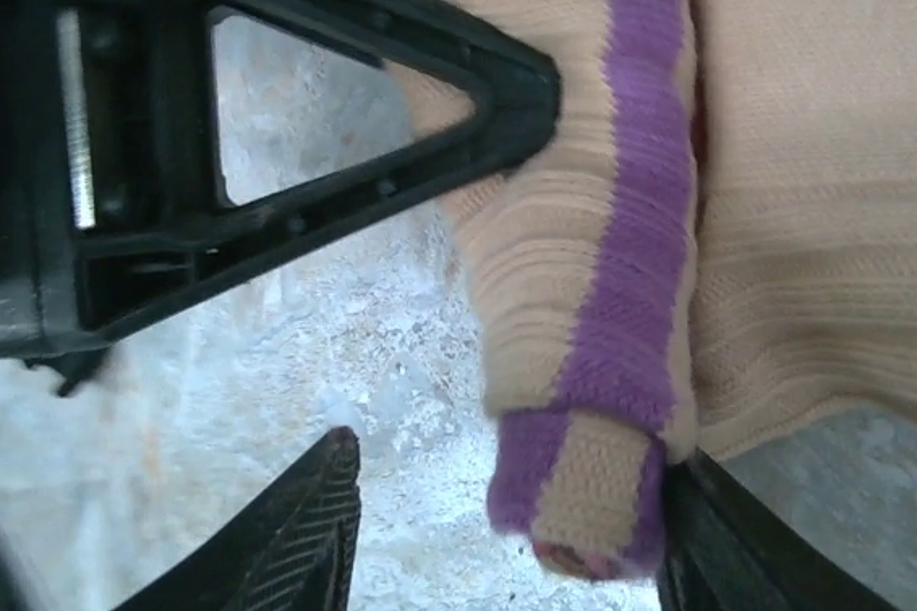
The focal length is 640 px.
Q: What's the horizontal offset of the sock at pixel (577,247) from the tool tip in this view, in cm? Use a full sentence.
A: Laterally, the sock at pixel (577,247) lies away from the gripper tips by 1.1 cm to the right.
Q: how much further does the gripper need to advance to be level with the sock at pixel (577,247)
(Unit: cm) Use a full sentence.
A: To be level with the sock at pixel (577,247), the gripper must still advance 1.5 cm.
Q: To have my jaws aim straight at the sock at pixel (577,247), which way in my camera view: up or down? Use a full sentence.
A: In my own camera frame, to point at the sock at pixel (577,247) I have to go up.
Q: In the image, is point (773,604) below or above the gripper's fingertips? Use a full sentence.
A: In the image, point (773,604) is below the gripper's fingertips.
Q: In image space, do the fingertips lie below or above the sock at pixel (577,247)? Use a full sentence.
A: In the picture, the fingertips are below the sock at pixel (577,247).
